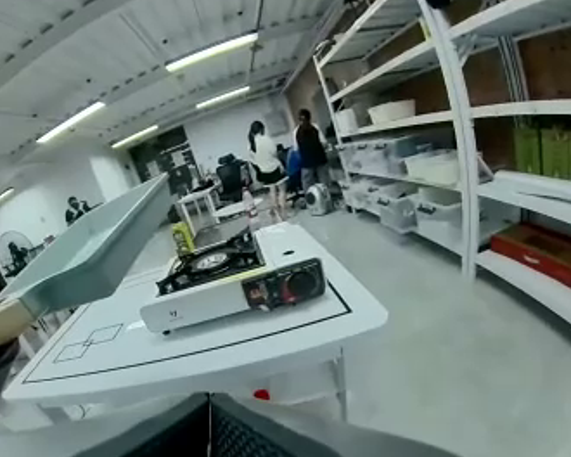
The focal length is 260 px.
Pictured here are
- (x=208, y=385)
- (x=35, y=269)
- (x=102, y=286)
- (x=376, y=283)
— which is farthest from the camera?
(x=376, y=283)

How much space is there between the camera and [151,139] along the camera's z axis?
188.80 inches

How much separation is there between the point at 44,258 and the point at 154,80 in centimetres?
438.9

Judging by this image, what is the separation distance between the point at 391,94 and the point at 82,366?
10.853 ft

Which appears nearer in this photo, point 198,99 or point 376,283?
point 376,283

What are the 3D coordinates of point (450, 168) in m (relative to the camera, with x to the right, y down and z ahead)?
(1.032, -0.384, 1.587)

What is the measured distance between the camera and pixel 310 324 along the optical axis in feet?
1.320

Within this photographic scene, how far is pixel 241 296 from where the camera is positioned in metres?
0.437

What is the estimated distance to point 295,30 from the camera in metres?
3.681

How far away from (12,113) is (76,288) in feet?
13.930

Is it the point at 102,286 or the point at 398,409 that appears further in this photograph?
the point at 398,409

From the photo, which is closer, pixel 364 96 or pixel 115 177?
pixel 364 96

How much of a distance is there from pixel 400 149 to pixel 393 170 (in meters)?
0.200

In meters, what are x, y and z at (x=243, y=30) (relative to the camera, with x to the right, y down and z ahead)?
(-0.454, -2.883, 3.386)

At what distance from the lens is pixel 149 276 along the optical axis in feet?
2.666

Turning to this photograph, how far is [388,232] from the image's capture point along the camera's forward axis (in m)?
2.703

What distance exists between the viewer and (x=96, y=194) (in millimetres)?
4227

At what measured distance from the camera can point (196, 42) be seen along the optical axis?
3.248 metres

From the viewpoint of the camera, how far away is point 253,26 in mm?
3394

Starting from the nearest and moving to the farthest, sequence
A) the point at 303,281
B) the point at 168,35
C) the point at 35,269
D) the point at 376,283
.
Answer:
the point at 35,269
the point at 303,281
the point at 376,283
the point at 168,35

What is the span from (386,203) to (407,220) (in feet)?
0.726

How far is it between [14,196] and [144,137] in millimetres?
3051

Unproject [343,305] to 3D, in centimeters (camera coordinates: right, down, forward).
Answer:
(10.0, 12.5, 43.1)
